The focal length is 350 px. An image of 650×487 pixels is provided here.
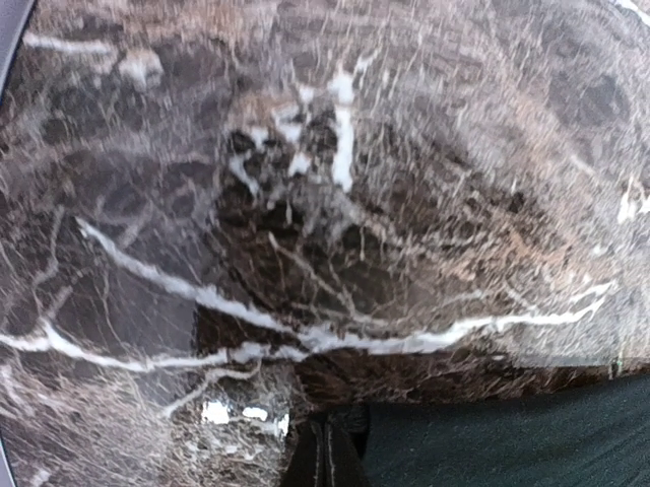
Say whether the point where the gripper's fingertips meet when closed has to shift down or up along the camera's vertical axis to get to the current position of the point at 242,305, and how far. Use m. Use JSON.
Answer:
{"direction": "up", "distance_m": 0.034}

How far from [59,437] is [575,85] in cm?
27.7

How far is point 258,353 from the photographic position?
4.41 inches

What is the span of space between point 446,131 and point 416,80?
20 millimetres

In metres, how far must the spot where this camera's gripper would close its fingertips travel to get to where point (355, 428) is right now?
0.033

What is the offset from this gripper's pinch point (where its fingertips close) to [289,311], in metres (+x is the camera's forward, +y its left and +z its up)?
(0.019, 0.011, 0.032)

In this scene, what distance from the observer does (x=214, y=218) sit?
0.345 feet

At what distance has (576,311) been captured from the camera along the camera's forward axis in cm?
12.9

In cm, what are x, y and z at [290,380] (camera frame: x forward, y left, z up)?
(11.5, 0.9, -4.7)

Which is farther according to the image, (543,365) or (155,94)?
(543,365)

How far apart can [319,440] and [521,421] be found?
11.2cm

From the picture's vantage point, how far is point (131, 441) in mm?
110

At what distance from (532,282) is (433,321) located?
0.048m

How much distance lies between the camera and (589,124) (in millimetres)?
119

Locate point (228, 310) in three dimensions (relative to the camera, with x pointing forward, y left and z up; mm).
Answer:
(109, 28, -21)

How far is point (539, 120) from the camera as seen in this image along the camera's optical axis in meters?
0.115

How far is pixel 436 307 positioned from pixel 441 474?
8.2 centimetres

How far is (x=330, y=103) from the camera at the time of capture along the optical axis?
0.345ft

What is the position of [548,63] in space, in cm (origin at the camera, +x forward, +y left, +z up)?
(11.3, -10.0, 7.8)

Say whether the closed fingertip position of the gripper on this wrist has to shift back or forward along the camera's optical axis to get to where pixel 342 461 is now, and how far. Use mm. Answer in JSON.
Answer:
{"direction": "back", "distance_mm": 26}

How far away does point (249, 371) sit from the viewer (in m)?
0.112

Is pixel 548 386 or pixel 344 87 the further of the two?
pixel 548 386

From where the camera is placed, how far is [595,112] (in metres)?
0.119

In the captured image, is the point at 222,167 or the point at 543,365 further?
the point at 543,365
